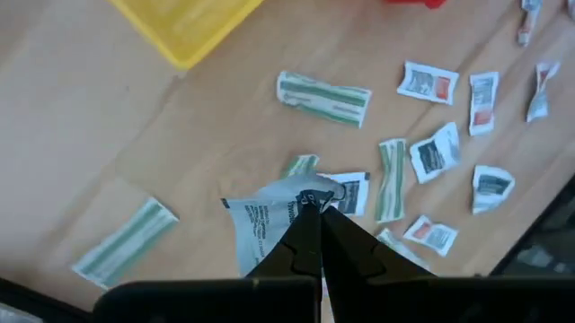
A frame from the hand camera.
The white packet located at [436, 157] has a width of 54 mm.
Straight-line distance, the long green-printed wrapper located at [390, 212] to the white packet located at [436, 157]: 73 mm.
